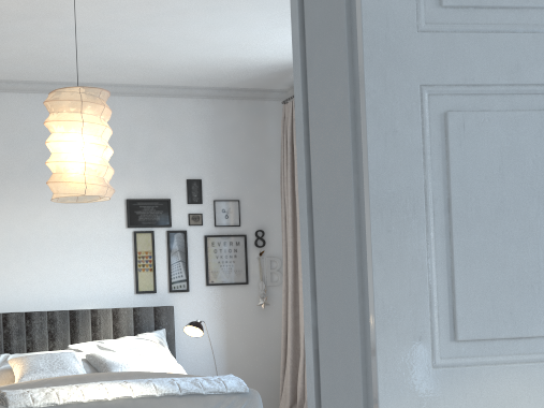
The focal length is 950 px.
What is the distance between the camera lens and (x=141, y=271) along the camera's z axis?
24.9 ft

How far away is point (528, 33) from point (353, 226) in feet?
1.85

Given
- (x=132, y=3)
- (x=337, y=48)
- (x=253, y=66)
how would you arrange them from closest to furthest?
1. (x=337, y=48)
2. (x=132, y=3)
3. (x=253, y=66)

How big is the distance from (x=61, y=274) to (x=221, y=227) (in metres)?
1.39

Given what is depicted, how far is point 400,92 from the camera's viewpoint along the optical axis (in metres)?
2.07

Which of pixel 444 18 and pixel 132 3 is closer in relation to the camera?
pixel 444 18

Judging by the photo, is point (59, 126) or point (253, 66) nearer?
point (59, 126)

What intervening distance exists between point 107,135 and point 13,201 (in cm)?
285

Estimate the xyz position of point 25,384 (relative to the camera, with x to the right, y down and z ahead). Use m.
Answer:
(-1.56, 1.14, 5.86)

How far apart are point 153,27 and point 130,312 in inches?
91.8

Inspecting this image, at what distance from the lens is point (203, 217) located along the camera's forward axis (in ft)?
25.8

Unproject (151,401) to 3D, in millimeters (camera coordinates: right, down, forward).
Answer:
(-684, 1119, 5318)

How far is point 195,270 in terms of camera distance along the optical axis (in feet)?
25.5

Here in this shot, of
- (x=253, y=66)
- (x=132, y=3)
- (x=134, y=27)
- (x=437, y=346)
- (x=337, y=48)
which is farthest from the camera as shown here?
(x=253, y=66)

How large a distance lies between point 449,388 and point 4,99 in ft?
19.7

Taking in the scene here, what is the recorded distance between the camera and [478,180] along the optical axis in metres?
2.09

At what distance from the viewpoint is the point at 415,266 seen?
2037 mm

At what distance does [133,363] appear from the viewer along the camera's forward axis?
6.68 m

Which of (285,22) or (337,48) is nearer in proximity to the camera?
(337,48)

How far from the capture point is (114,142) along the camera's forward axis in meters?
7.65

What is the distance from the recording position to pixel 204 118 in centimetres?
796

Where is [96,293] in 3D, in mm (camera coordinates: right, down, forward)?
(-1394, 706, 7447)

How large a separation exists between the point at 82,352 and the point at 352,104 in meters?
5.20
